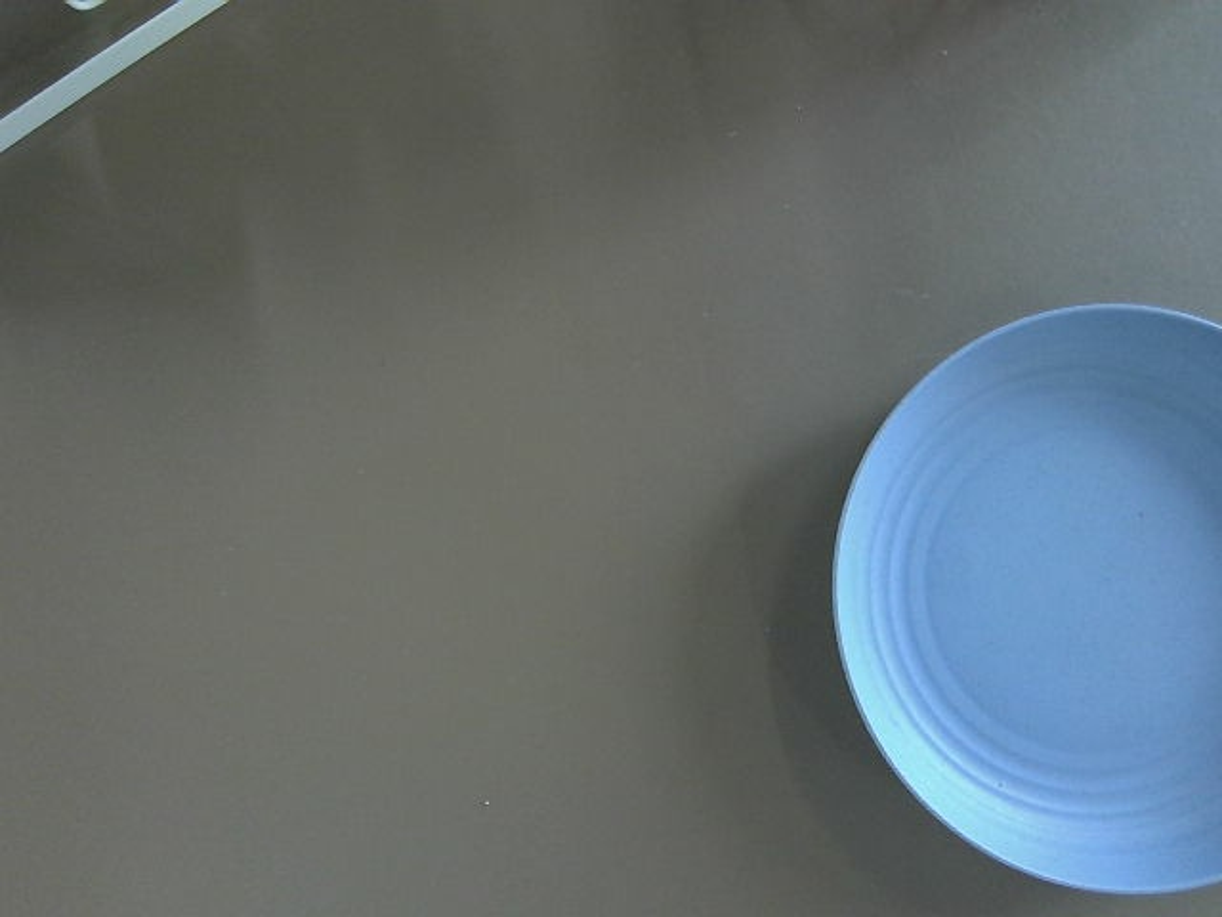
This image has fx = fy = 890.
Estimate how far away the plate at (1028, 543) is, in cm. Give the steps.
Real size ≈ 21.4 cm
Edge pixels: (1028, 319), (1028, 872)
Size in the image = 872 - 319 = 553 px
Depth = focal length * real size / size in the image = 890 * 21.4 / 553 = 34.4 cm
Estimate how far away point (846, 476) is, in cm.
37.3
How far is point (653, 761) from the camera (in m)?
0.363
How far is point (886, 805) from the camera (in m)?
0.361
